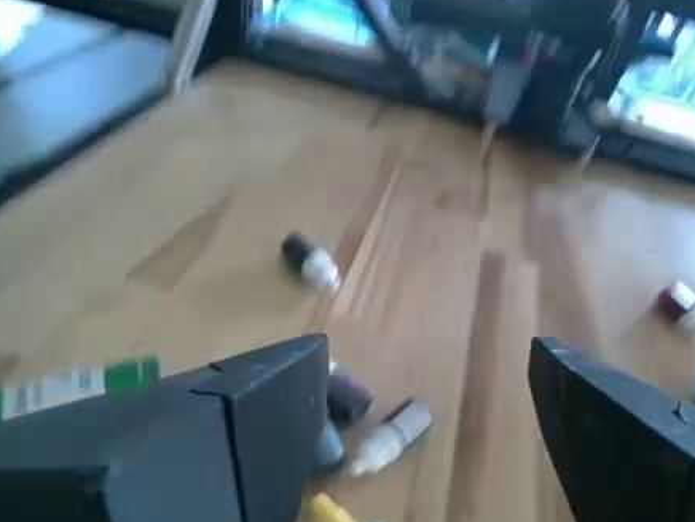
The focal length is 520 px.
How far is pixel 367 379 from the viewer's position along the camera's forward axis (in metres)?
0.29

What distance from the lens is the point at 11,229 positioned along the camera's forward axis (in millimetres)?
338

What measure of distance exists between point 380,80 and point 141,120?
25.3 centimetres

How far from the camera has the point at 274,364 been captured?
0.282 ft

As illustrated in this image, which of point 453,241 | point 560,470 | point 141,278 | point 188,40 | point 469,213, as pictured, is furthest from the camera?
point 188,40

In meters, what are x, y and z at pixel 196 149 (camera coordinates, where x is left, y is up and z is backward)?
(0.124, 0.092, -0.440)

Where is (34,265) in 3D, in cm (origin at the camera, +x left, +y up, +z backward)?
(18.3, -0.3, -31.6)

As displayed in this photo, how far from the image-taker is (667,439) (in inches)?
2.35

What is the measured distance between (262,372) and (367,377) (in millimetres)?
214

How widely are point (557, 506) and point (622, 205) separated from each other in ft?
1.10

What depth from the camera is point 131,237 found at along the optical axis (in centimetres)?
34.7

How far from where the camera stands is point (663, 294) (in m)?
0.36

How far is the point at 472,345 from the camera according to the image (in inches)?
12.39

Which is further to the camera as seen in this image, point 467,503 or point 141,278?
point 141,278

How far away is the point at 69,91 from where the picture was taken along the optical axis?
480 millimetres

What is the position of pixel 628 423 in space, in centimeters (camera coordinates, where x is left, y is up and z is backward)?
(-3.8, -2.2, -6.7)

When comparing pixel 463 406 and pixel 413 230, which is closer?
pixel 463 406

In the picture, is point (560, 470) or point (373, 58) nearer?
point (560, 470)

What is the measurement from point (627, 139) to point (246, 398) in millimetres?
600

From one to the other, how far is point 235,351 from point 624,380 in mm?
237

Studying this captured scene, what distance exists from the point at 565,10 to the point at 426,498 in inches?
18.07

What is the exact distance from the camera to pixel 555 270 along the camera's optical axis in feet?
1.26

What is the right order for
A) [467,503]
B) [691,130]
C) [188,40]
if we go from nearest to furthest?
1. [467,503]
2. [188,40]
3. [691,130]
